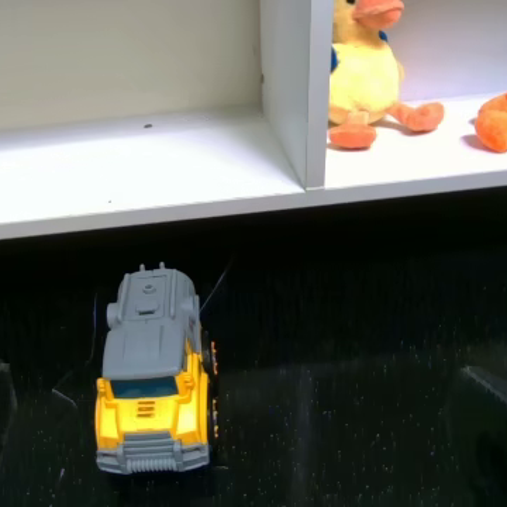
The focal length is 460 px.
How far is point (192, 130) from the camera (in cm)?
41.6
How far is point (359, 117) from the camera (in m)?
0.341
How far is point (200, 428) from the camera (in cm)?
22.7
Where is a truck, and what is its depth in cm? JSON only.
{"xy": [158, 407], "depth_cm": 22.6}
